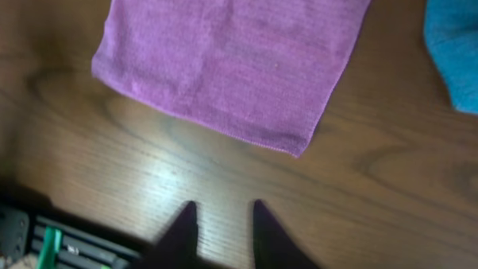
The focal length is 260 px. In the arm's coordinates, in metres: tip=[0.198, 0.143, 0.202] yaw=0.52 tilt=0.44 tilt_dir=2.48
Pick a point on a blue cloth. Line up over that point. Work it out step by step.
Blue cloth: at (450, 30)
Spot straight below the gripper: (254, 150)
Gap right in the image ≈ 0.194 m
Gap up in the image ≈ 0.126 m
Image right, in the arm's axes = (cos(yaw), sin(yaw)) = (cos(0.52), sin(0.52)) = (0.868, 0.497)
Image up, in the arm's axes = (-sin(yaw), cos(yaw)) = (-0.497, 0.868)
Move = gap right × image right + gap up × image up = 0.194 × (0.868, 0.497) + 0.126 × (-0.497, 0.868) = (0.106, 0.206) m
Target = tip + move = (0.198, 0.143) + (0.106, 0.206) = (0.304, 0.349) m
Distance to move = √(0.106² + 0.206²) = 0.232 m
Lined up to begin with (within 0.02 m)? 0.232 ≥ 0.02, so no
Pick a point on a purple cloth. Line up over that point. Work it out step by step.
Purple cloth: at (226, 52)
Spot straight below the gripper: (254, 150)
Gap right in the image ≈ -0.032 m
Gap up in the image ≈ 0.113 m
Image right, in the arm's axes = (cos(yaw), sin(yaw)) = (cos(0.52), sin(0.52)) = (0.868, 0.497)
Image up, in the arm's axes = (-sin(yaw), cos(yaw)) = (-0.497, 0.868)
Move = gap right × image right + gap up × image up = -0.032 × (0.868, 0.497) + 0.113 × (-0.497, 0.868) = (-0.084, 0.082) m
Target = tip + move = (0.198, 0.143) + (-0.084, 0.082) = (0.114, 0.225) m
Distance to move = √((-0.084)² + 0.082²) = 0.117 m
Lined up to begin with (within 0.02 m)? 0.117 ≥ 0.02, so no
